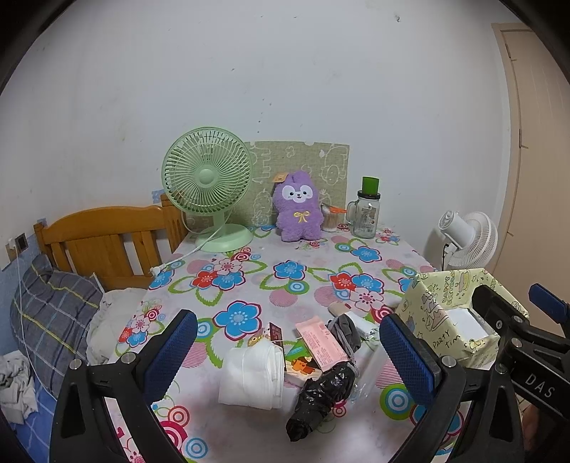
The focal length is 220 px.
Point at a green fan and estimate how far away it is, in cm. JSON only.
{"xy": [206, 167], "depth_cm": 43.1}
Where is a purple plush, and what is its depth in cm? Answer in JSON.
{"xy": [295, 196], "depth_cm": 62.1}
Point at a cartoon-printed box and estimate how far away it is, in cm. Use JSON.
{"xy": [454, 332], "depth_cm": 18.6}
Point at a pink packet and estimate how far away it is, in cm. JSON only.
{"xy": [321, 343], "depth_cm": 27.1}
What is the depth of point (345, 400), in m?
0.219
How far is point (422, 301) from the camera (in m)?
0.261
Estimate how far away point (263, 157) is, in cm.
65.3
